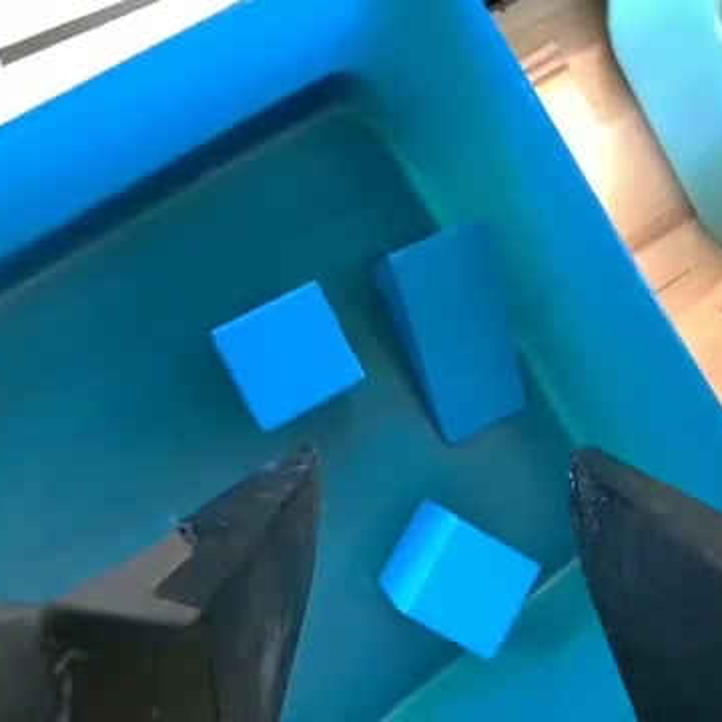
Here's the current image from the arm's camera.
I can touch the blue block @ <458, 580> with my fingertips by moving 0.6 cm right, 5.9 cm down and 4.9 cm forward.
The fingertips would draw level with the blue bin @ <3, 420> after a forward move of 6.5 cm.
Relative to the gripper, the blue bin @ <3, 420> is on the left.
